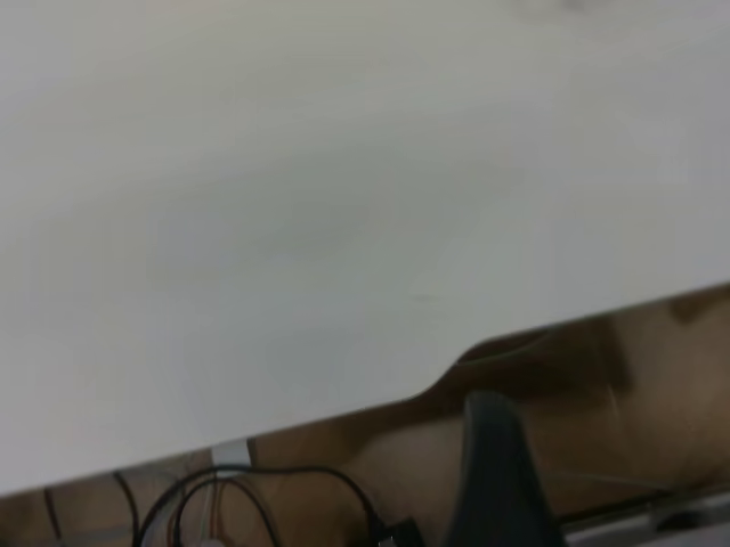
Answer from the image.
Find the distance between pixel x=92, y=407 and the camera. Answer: 44.5 centimeters
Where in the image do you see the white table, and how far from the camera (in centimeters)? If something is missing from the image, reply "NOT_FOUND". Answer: x=285, y=205, 47.6 centimeters
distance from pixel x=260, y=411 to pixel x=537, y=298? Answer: 19.4 centimeters
